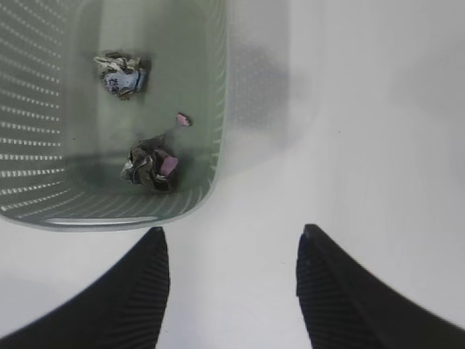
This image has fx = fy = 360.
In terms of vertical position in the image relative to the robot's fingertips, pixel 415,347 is further down.
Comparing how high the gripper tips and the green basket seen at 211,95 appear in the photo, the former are lower.
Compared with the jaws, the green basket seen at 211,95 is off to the left.
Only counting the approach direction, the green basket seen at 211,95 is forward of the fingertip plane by 20cm.
